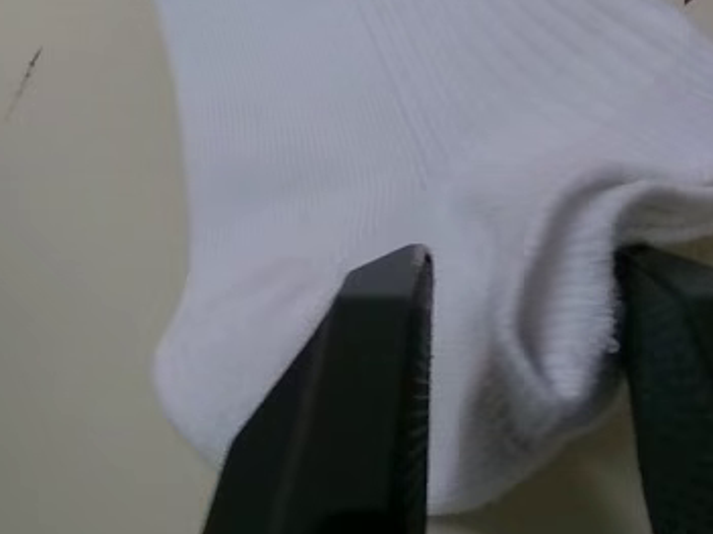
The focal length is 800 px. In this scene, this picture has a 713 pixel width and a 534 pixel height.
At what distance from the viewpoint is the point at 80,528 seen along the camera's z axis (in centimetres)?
13.4

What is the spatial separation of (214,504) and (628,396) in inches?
2.13

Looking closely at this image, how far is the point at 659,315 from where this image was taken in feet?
0.255

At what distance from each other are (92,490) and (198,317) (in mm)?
31

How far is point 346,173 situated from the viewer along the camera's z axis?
0.144 m

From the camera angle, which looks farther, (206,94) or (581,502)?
(206,94)

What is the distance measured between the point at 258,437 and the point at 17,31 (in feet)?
0.578

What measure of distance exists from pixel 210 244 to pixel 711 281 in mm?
95

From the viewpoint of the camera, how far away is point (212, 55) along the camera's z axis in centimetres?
17.3

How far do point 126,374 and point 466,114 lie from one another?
0.241ft

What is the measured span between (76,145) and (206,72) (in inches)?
1.31

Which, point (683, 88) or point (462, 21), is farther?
point (462, 21)

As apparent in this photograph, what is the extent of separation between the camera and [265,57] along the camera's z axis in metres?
0.166

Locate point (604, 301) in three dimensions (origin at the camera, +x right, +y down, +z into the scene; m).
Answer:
(0.028, 0.004, 0.089)

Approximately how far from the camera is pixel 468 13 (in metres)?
0.147

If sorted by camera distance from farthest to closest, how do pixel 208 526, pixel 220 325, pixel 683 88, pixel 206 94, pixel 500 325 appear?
pixel 206 94 > pixel 220 325 > pixel 683 88 > pixel 500 325 > pixel 208 526

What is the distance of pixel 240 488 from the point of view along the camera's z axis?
0.219ft

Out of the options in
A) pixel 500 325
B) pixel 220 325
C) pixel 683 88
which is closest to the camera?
pixel 500 325

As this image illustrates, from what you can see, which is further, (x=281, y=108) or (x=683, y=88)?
(x=281, y=108)

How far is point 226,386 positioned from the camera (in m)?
0.131

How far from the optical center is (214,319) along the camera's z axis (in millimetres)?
139

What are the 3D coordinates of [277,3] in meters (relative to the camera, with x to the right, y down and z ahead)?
(-0.017, -0.058, 0.172)

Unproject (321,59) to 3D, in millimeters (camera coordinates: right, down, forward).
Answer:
(-7, -42, 159)
